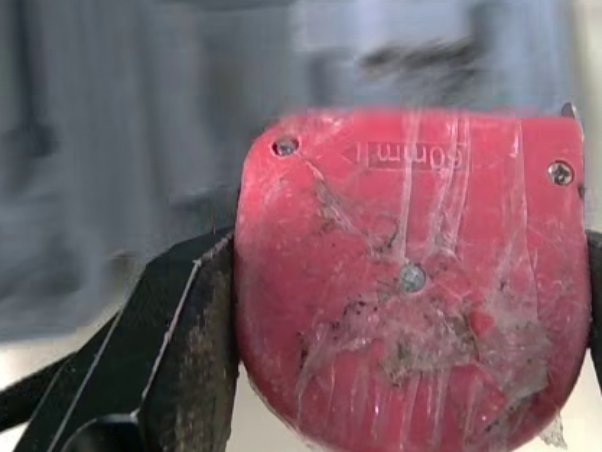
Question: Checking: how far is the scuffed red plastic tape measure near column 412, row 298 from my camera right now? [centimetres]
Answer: The depth is 8.4 centimetres.

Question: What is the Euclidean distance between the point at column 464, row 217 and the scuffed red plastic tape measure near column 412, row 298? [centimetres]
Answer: Close to 1.5 centimetres.

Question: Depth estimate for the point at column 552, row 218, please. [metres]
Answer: Close to 0.087 metres.

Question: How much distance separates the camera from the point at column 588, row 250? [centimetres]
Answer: Its depth is about 8.8 centimetres.

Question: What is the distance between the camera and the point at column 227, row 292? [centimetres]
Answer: Estimated at 9.2 centimetres.

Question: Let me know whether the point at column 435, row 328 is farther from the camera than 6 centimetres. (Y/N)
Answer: Y

